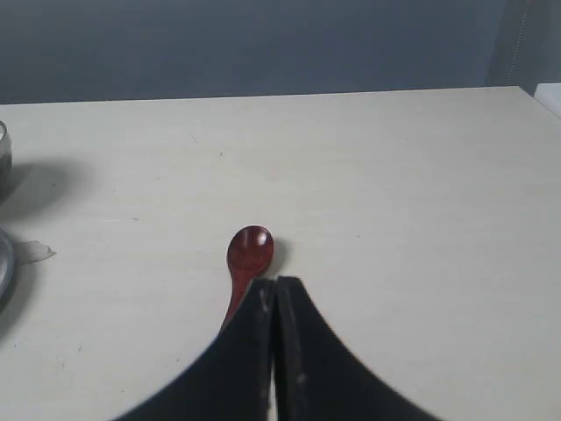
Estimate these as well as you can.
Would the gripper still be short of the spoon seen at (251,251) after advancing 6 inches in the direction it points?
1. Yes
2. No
1
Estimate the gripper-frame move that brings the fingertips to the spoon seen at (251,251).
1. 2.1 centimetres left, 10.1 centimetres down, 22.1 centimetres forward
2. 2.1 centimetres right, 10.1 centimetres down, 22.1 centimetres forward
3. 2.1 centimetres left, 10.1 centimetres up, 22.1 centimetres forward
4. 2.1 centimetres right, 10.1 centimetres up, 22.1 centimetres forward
1
